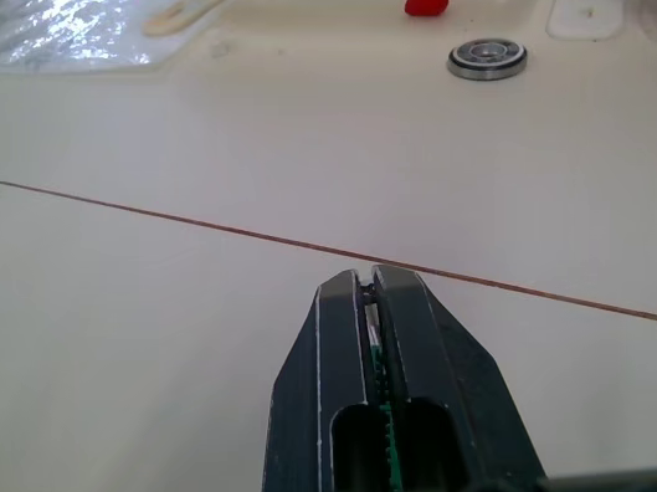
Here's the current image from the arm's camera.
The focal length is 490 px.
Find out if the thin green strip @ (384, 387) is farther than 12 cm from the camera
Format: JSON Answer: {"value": false}
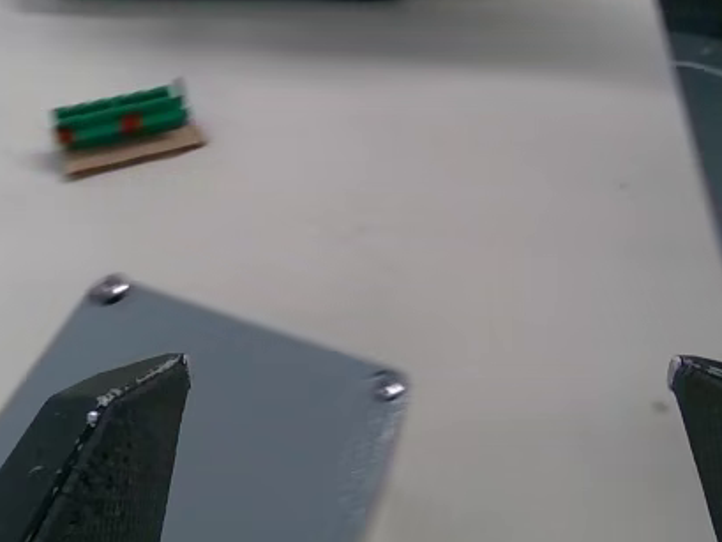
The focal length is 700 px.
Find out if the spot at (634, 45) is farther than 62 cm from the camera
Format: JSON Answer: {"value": false}
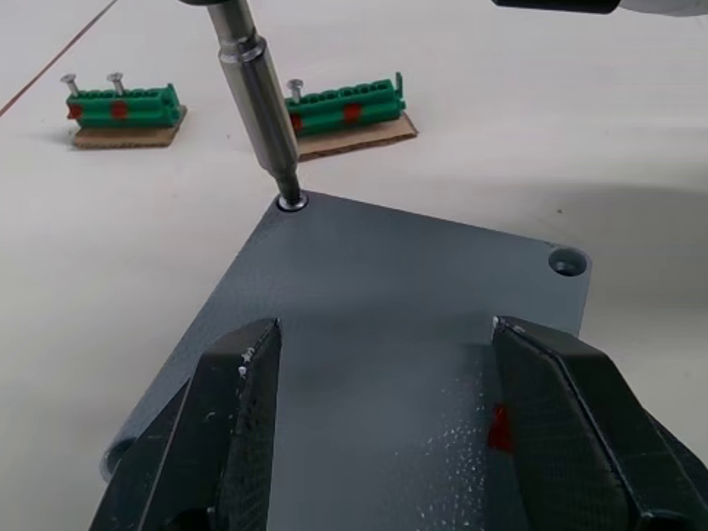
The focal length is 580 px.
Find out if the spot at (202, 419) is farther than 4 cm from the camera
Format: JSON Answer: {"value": true}
